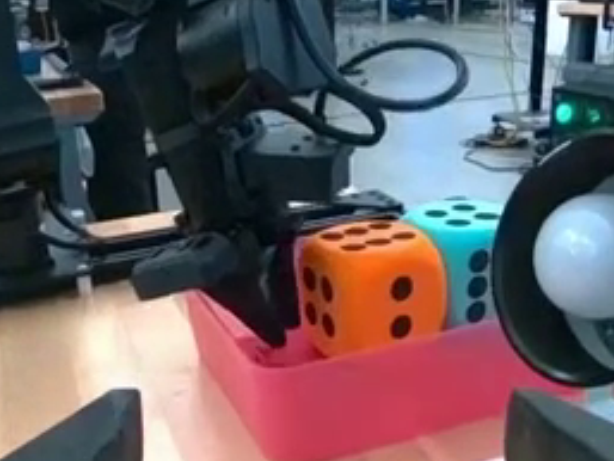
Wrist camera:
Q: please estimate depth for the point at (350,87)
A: 42.0cm
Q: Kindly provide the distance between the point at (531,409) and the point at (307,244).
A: 42.7cm
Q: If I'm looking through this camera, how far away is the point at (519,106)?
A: 480.4cm
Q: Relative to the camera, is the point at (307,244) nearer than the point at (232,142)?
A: no
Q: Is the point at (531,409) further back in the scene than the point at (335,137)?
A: no
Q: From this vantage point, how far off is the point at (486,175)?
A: 381.1cm
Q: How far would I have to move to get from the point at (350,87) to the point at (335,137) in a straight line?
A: 3.3cm
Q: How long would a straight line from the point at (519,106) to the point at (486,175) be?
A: 117.7cm
